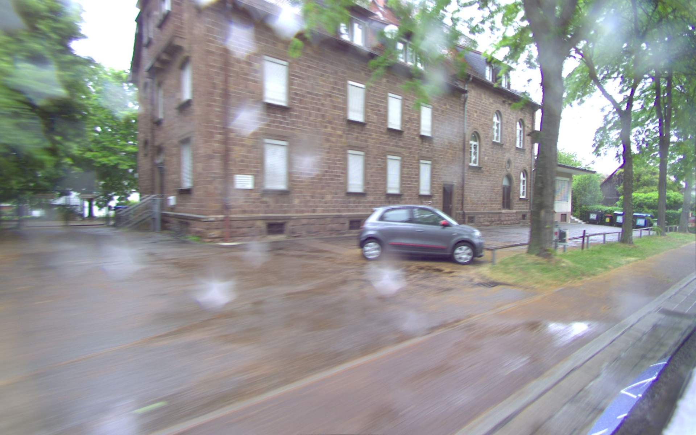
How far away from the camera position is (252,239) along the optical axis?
44.9ft

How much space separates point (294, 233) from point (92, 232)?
28.2 feet

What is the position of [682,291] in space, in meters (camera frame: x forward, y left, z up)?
(7.03, -6.63, -1.48)

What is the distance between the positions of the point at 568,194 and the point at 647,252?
81.2 ft

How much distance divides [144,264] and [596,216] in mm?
40490

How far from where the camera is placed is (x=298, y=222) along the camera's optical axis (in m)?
15.0

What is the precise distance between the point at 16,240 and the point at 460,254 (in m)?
14.3

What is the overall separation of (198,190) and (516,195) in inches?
945

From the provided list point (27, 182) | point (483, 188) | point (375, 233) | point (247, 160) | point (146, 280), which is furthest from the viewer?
point (27, 182)

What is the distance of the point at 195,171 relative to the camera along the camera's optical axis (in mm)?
13373

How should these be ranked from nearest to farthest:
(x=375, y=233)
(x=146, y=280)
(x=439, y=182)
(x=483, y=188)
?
(x=146, y=280), (x=375, y=233), (x=439, y=182), (x=483, y=188)

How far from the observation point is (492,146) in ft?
83.2

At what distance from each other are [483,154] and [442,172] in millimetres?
4863

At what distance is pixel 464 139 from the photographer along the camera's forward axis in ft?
75.5

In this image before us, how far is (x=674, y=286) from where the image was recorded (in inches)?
293

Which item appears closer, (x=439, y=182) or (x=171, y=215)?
(x=171, y=215)

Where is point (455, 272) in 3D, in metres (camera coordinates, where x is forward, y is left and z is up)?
(8.52, -2.64, -1.34)

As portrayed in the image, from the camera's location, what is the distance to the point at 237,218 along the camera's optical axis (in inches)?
523

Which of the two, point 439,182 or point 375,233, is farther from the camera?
point 439,182

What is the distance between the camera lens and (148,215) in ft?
58.6

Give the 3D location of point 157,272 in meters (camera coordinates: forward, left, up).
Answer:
(7.39, 3.82, -1.17)

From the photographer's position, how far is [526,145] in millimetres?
28961
